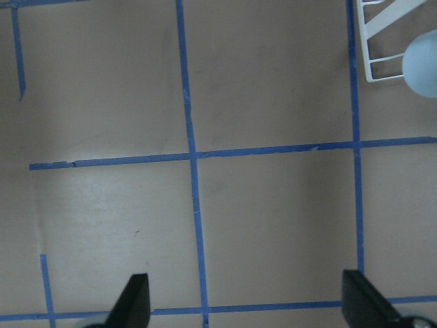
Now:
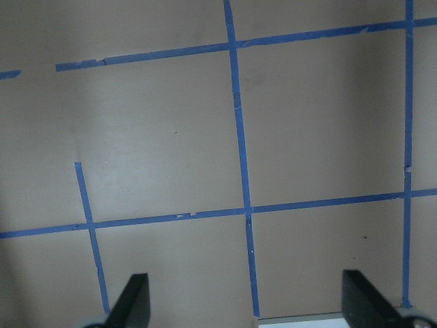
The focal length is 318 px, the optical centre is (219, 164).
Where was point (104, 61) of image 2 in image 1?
[74, 164]
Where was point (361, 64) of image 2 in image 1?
[313, 178]
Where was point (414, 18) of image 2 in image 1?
[361, 139]
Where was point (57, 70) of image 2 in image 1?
[30, 169]
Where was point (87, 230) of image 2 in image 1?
[47, 320]
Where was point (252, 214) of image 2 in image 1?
[210, 314]
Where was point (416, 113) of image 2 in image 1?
[366, 225]
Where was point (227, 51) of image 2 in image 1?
[188, 160]
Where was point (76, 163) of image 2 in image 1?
[42, 255]
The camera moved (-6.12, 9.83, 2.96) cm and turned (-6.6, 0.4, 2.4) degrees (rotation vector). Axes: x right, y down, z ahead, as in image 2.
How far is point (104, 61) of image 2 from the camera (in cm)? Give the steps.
Match in image 1: (74, 164)
Lens distortion: small
Corrected for the turn = (74, 164) rotated by (6.6, -0.4, -2.4) degrees = (70, 133)
Parallax in y = 133 - 61 = 72 px
Pixels from centre = 133 - 164 = -31 px
Depth = (focal length * move down - pixels from centre * move ahead) / parallax = (318 * 9.83 - (-31) * 2.96) / 72 = (3125.94 - (-91.76)) / 72 = 3217.7 / 72 = 44.7 cm
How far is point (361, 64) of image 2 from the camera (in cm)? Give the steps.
Match in image 1: (313, 178)
Lens distortion: small
Corrected for the turn = (313, 178) rotated by (6.6, -0.4, -2.4) degrees = (311, 137)
Parallax in y = 137 - 64 = 73 px
Pixels from centre = 137 - 164 = -27 px
Depth = (focal length * move down - pixels from centre * move ahead) / parallax = (318 * 9.83 - (-27) * 2.96) / 73 = (3125.94 - (-79.92)) / 73 = 3205.86 / 73 = 43.9 cm
